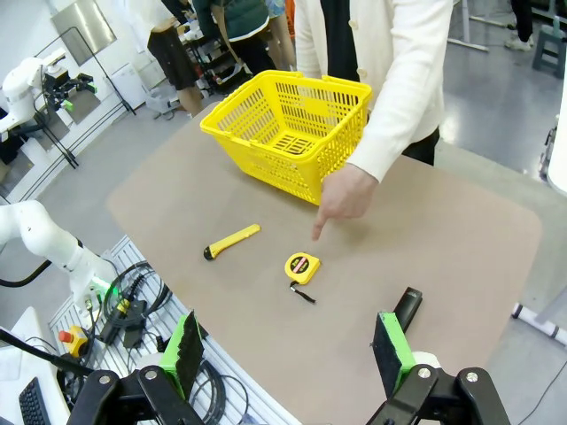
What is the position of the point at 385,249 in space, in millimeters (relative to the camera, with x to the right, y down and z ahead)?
(199, 58, 608)

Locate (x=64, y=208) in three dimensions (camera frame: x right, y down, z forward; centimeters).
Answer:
(-245.9, -12.6, 302.3)

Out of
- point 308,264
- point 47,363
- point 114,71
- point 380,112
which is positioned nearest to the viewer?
point 380,112

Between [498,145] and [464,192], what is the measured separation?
1.597 meters

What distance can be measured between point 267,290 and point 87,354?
658mm

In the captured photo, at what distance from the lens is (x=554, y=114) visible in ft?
5.769

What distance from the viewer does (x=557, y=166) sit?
1.890ft

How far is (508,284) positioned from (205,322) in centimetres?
59.9

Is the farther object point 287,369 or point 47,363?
point 47,363

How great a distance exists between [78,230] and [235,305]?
2727 millimetres

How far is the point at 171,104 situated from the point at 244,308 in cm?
337.2

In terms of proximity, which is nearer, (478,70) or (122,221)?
(122,221)

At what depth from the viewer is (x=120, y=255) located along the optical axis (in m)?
1.057

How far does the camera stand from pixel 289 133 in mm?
910

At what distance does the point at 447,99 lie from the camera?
2164 millimetres

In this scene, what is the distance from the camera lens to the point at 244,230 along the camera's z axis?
2.418 feet

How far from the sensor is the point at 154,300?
0.859m

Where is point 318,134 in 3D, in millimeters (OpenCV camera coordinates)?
(93, -230, 843)

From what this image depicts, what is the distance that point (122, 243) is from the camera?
109.6 centimetres

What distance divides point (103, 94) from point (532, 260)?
187.19 inches

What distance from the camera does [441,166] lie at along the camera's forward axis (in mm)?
1799

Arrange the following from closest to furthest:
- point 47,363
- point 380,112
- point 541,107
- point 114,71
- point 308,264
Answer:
1. point 380,112
2. point 308,264
3. point 47,363
4. point 541,107
5. point 114,71

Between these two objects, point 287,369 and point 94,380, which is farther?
point 287,369
